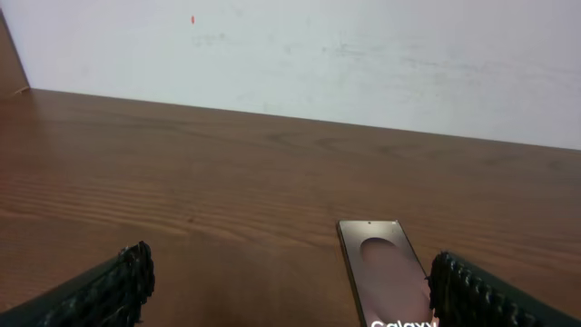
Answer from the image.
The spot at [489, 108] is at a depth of 58 cm.
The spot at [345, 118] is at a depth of 59 cm.
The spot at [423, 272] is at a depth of 31 cm.
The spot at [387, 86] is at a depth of 56 cm.
